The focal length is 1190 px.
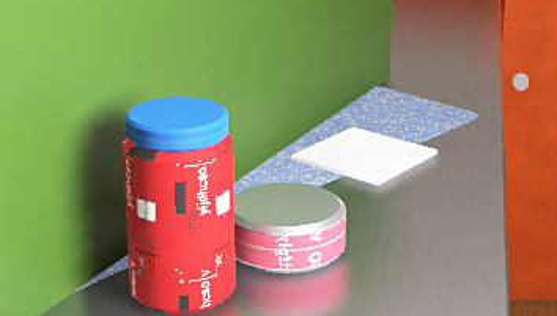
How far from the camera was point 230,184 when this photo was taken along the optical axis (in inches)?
29.44

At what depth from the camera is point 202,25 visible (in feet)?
2.865

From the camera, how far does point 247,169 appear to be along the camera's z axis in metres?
0.976

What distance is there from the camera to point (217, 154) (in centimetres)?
72.7

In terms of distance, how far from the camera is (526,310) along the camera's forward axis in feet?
6.687

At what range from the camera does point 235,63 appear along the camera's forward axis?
927 mm

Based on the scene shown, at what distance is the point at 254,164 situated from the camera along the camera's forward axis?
38.77 inches

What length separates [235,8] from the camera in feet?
2.991

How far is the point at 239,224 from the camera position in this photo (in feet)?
2.665

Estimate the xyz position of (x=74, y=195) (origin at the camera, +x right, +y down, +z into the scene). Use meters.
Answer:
(-0.132, 0.024, 0.770)
